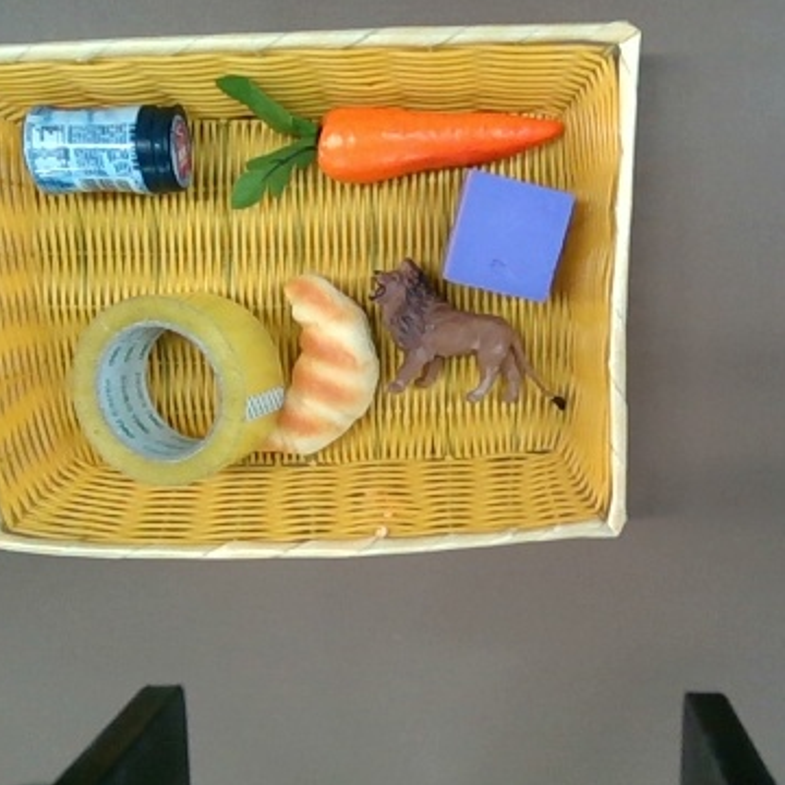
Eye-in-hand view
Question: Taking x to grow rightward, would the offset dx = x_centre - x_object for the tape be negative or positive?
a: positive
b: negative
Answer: a

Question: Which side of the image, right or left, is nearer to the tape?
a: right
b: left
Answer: b

